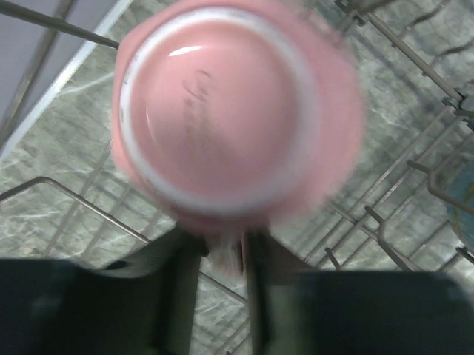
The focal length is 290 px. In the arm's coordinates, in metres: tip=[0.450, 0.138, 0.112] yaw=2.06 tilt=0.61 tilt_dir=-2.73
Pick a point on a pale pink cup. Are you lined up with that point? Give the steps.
Pale pink cup: at (238, 110)
Spot straight below the gripper: (224, 213)
Error right in the picture ≈ 0.004 m
Error up in the picture ≈ 0.053 m
Picture right, in the arm's axes = (cos(yaw), sin(yaw)) = (cos(2.06), sin(2.06)) = (-0.470, 0.883)
Picture up, in the arm's axes = (-sin(yaw), cos(yaw)) = (-0.883, -0.470)
Move = error right * picture right + error up * picture up = 0.004 * (-0.470, 0.883) + 0.053 * (-0.883, -0.470) = (-0.049, -0.021) m
New position = tip + move = (0.450, 0.138) + (-0.049, -0.021) = (0.401, 0.117) m
Distance to move = sqrt((-0.049)^2 + (-0.021)^2) = 0.053 m
Lined up (within 0.02 m)? 0.053 >= 0.02, so no
